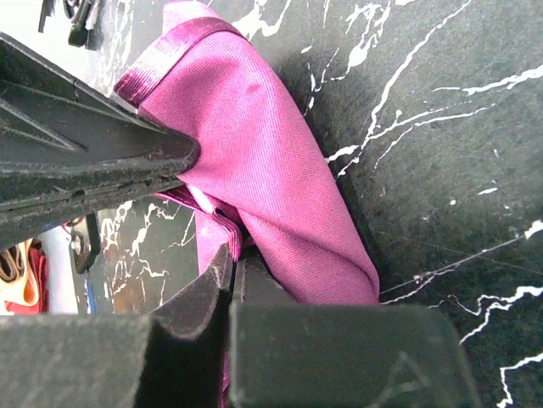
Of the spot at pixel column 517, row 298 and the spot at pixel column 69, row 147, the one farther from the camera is the spot at pixel column 69, row 147.
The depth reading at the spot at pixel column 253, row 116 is 4.4 in.
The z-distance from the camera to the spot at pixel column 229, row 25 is 4.6 in.
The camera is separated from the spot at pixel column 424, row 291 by 4.0 in.
